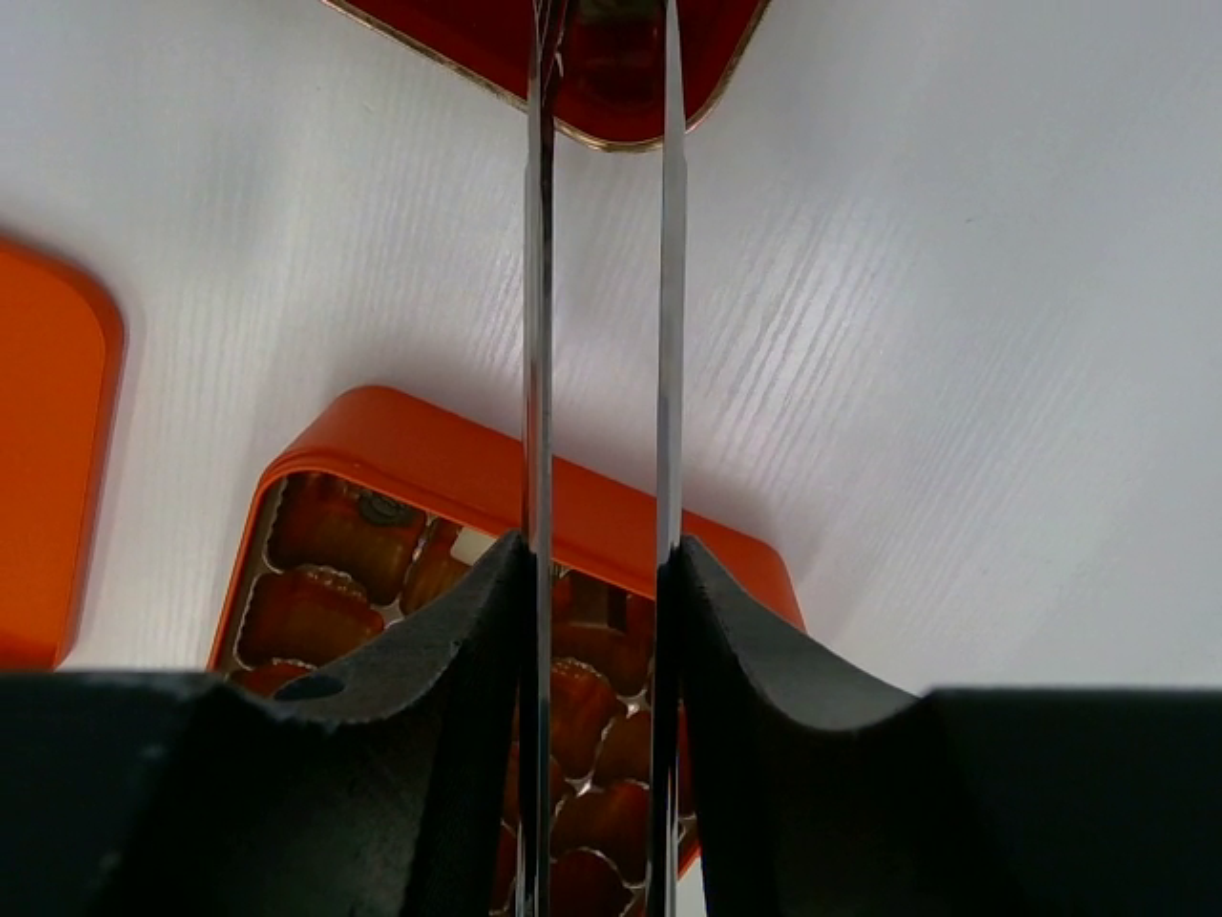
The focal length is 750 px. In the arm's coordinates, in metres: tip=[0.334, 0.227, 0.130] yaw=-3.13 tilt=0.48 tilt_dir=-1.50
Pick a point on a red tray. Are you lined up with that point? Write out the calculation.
Red tray: pixel (608, 106)
Spot straight below the gripper: (616, 380)
Offset right in the picture: about -0.003 m
Offset up in the picture: about 0.085 m
Picture right, in the arm's axes = (cos(yaw), sin(yaw)) = (cos(-3.13), sin(-3.13)) = (-1.000, -0.012)
Picture up, in the arm's axes = (-sin(yaw), cos(yaw)) = (0.012, -1.000)
Move = offset right * picture right + offset up * picture up = -0.003 * (-1.000, -0.012) + 0.085 * (0.012, -1.000) = (0.004, -0.085) m
Target = tip + move = (0.334, 0.227) + (0.004, -0.085) = (0.338, 0.142) m
Length of the move = sqrt(0.004^2 + (-0.085)^2) = 0.085 m
Lined up (within 0.02 m)? 0.085 >= 0.02, so no
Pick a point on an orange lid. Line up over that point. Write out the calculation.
Orange lid: pixel (62, 329)
Spot straight below the gripper: (616, 380)
Offset right in the picture: about -0.186 m
Offset up in the picture: about 0.017 m
Picture right, in the arm's axes = (cos(yaw), sin(yaw)) = (cos(-3.13), sin(-3.13)) = (-1.000, -0.012)
Picture up, in the arm's axes = (-sin(yaw), cos(yaw)) = (0.012, -1.000)
Move = offset right * picture right + offset up * picture up = -0.186 * (-1.000, -0.012) + 0.017 * (0.012, -1.000) = (0.186, -0.015) m
Target = tip + move = (0.334, 0.227) + (0.186, -0.015) = (0.520, 0.212) m
Length of the move = sqrt(0.186^2 + (-0.015)^2) = 0.187 m
Lined up before the move (within 0.02 m)? 0.187 >= 0.02, so no
